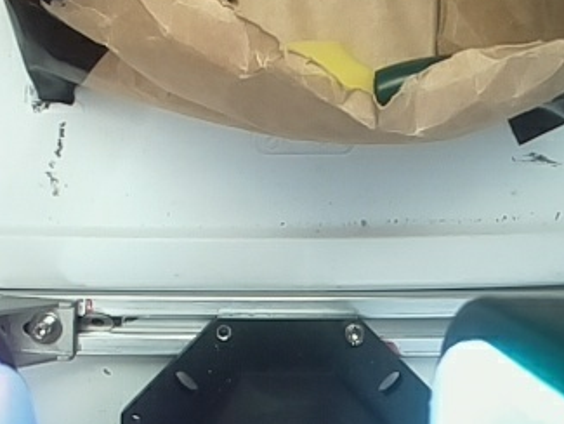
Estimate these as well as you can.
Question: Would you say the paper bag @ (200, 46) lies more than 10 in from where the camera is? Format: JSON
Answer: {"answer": false}

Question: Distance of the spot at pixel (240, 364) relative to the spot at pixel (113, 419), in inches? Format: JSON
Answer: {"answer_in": 2.8}

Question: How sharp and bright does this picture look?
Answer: The picture is brightly lit but a little soft and grainy, with some washed-out patches near the bottom corners.

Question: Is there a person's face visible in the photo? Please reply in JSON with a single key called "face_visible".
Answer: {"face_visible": false}

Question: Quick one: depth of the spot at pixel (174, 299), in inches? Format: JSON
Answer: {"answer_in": 10.9}

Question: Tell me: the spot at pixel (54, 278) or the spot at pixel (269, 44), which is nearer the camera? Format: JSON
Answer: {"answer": "spot at pixel (269, 44)"}

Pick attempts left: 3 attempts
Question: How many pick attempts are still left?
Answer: There are 3 attempts left.

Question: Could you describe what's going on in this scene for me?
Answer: A crumpled brown paper bag sits open on a scuffed white surface, with something yellow and something dark green showing at its rim. Dark tape-like pieces are visible near its sides. Closer to the camera there is a metal rail with a black plate in front of it, and blurry rounded shapes poke in at the bottom corners.

